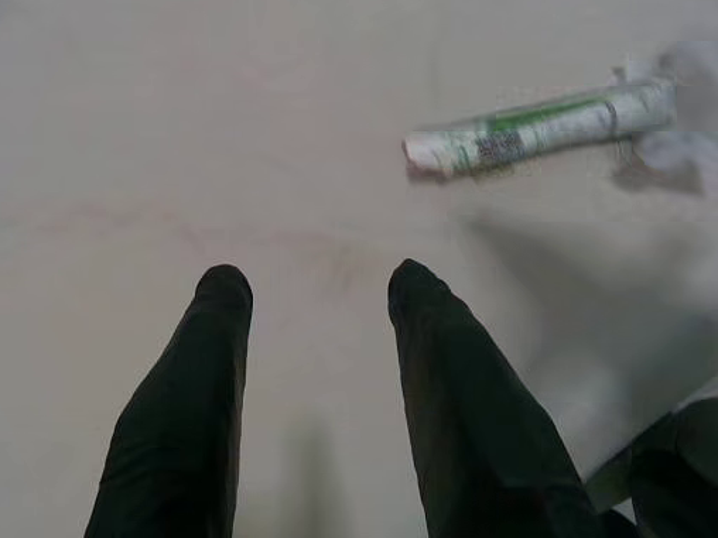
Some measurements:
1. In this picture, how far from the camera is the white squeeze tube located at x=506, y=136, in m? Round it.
0.30 m
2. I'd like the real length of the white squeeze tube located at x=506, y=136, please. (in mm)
150 mm
